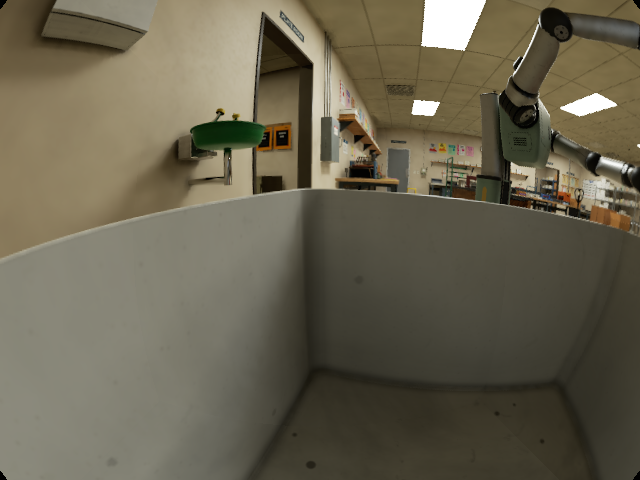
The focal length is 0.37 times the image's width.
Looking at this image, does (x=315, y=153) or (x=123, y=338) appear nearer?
(x=123, y=338)

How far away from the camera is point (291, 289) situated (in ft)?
0.974

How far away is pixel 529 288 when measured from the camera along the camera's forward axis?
0.248 metres

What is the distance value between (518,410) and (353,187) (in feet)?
13.503

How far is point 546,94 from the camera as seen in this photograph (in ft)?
7.077

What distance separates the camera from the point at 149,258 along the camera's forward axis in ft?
0.366

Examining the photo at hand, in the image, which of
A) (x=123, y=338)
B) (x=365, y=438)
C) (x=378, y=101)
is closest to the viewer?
(x=123, y=338)

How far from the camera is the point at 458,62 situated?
234.3cm

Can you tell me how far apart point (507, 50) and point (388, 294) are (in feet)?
11.638

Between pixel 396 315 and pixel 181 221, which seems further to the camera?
pixel 396 315

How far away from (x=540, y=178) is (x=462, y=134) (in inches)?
247.35

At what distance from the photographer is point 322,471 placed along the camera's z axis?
0.194m

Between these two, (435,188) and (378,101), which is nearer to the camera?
(378,101)

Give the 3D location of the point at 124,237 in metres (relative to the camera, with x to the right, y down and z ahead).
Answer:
(-0.103, -0.001, 0.095)

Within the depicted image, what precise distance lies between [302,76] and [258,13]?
1019 millimetres

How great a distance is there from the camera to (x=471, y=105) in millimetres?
3933

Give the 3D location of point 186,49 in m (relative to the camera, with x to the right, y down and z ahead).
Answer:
(-0.591, -0.843, 0.692)

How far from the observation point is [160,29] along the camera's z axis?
52.7 cm

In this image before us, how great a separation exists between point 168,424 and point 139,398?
3.6 centimetres

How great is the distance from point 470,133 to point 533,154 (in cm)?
797.4

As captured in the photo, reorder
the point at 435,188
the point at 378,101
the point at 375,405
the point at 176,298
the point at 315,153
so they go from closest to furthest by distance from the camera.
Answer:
the point at 176,298 < the point at 375,405 < the point at 315,153 < the point at 378,101 < the point at 435,188

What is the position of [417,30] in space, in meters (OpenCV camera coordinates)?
(1.136, -2.441, 1.836)

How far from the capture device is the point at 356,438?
9.62 inches
